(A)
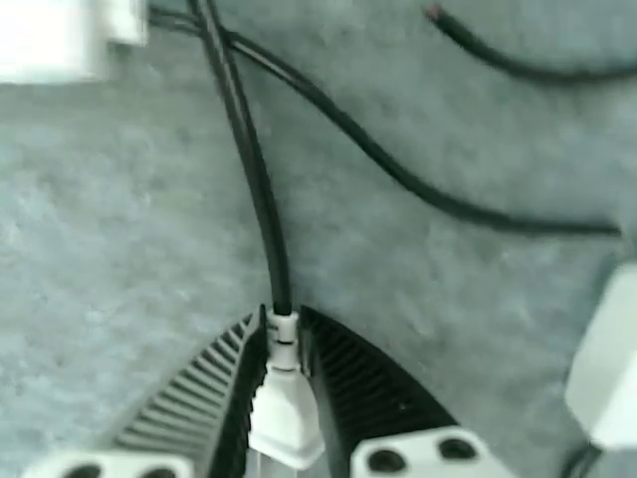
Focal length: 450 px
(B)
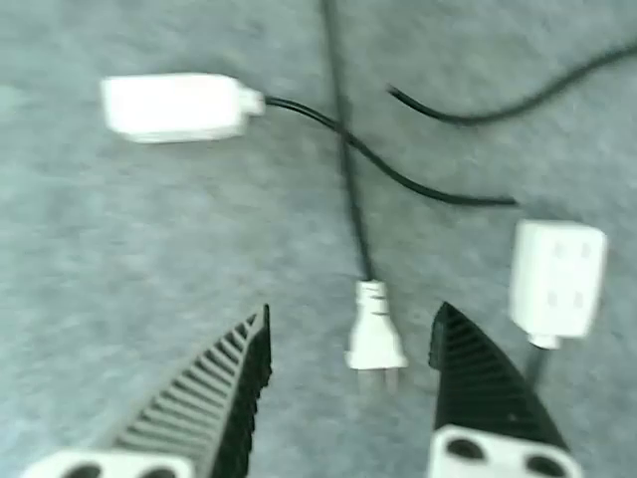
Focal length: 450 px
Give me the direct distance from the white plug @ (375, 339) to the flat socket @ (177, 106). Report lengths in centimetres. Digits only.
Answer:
13.3
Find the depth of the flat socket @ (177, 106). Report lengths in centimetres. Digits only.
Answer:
17.7
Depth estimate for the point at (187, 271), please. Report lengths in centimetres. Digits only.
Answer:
20.9
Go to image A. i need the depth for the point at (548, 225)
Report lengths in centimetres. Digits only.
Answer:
11.9
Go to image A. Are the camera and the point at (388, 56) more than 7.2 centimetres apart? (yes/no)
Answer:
Yes.
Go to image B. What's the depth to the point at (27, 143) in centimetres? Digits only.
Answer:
20.2
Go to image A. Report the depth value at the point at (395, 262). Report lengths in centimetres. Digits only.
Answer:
12.2
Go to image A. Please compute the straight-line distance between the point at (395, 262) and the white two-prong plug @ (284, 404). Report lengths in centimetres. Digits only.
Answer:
4.8
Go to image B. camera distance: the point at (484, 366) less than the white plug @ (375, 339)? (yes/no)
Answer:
Yes.
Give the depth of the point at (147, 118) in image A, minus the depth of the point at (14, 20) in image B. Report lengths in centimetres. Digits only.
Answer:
-9.1
